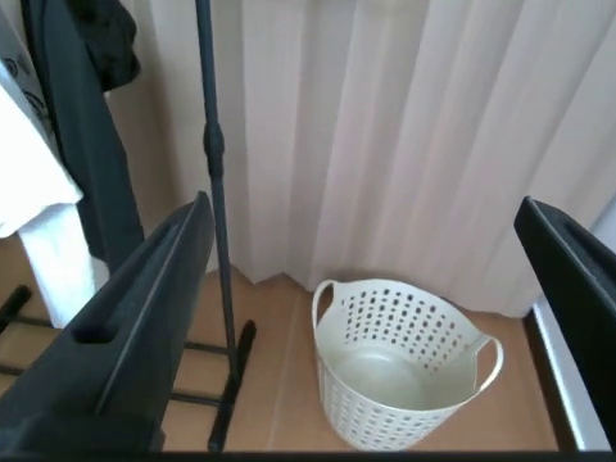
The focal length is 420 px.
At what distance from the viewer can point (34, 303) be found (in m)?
1.399

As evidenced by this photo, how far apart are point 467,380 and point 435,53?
0.778m

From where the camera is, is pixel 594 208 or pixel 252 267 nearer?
pixel 594 208

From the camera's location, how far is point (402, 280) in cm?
146.0

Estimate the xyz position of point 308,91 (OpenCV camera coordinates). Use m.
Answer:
(0.004, -0.346, 1.033)

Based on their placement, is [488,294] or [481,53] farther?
[488,294]

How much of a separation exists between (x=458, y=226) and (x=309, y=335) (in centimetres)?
59.2

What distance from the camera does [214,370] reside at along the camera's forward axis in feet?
4.105

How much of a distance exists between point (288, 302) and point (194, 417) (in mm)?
484

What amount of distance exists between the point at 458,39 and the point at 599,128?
433mm

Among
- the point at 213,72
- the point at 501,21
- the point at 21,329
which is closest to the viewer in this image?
the point at 213,72

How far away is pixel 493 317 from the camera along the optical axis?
1.533 meters

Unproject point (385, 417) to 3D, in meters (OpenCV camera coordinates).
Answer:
(0.181, 0.430, 0.949)

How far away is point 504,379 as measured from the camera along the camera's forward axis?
4.367 feet

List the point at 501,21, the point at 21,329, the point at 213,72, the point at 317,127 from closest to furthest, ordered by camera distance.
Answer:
1. the point at 213,72
2. the point at 501,21
3. the point at 317,127
4. the point at 21,329

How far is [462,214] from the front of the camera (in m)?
1.217

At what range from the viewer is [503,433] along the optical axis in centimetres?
119.1

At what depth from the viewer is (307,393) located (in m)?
1.217

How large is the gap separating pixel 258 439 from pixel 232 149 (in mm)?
779

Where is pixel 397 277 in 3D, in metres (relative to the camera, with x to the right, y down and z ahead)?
(0.317, 0.163, 1.449)

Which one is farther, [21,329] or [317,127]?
[21,329]

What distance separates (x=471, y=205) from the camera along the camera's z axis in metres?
1.188

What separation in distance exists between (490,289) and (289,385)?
30.55 inches
